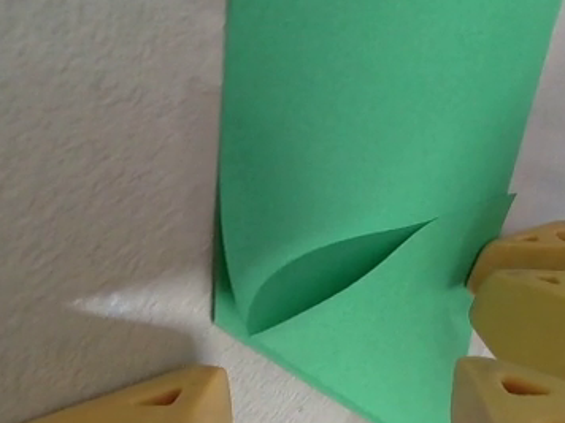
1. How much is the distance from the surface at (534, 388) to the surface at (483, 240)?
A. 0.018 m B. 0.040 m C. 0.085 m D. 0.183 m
C
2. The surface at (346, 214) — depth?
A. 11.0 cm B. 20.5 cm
A
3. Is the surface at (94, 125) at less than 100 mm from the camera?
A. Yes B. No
A
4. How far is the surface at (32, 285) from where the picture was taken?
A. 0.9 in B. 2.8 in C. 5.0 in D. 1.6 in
B
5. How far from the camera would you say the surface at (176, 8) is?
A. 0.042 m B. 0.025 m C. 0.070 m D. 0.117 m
C
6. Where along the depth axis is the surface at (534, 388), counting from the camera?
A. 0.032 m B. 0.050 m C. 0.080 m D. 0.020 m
C
